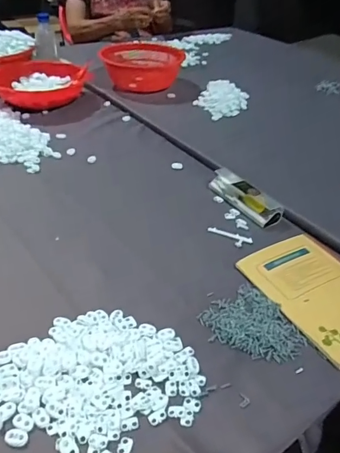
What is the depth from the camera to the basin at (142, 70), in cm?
130.0
